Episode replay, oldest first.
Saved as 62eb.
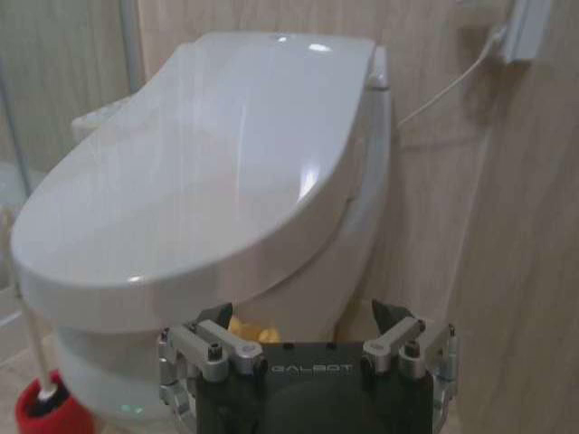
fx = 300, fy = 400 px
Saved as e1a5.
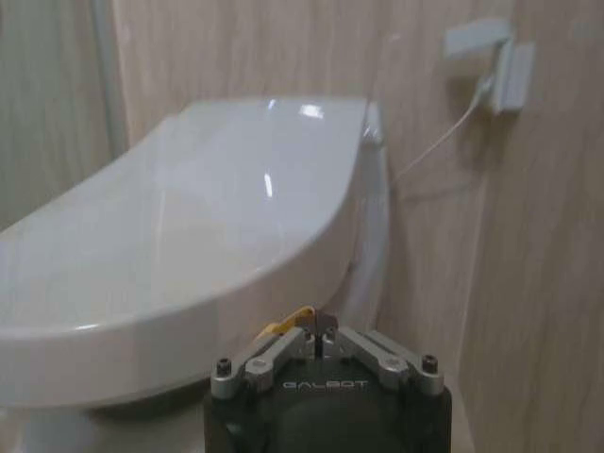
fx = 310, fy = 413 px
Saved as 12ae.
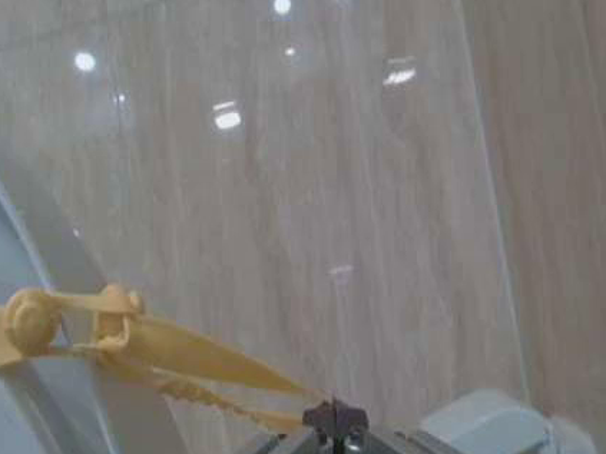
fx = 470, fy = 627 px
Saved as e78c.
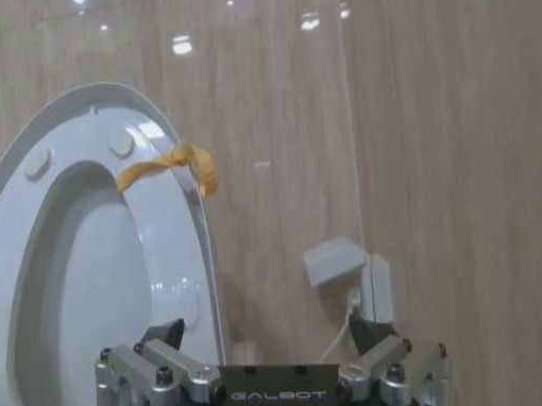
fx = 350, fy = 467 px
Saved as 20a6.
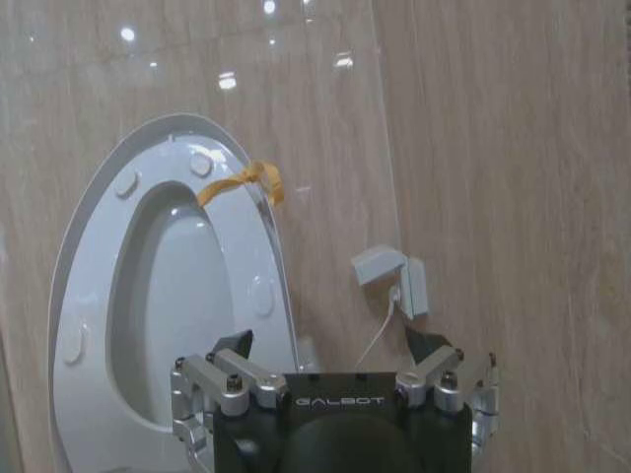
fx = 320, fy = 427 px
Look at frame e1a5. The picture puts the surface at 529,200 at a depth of 50.6 cm.
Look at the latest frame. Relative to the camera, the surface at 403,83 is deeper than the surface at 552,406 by 33.6 cm.
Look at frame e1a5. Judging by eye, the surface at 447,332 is 74.8 cm from the camera.
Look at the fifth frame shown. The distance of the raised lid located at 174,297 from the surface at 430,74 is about 55.0 cm.
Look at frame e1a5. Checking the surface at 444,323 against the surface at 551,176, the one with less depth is the surface at 551,176.
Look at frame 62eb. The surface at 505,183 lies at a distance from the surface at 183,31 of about 85.6 cm.
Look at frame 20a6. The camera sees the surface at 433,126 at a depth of 58.8 cm.
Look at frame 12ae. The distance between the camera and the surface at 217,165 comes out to 63.9 cm.
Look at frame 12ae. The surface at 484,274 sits 59.1 cm from the camera.
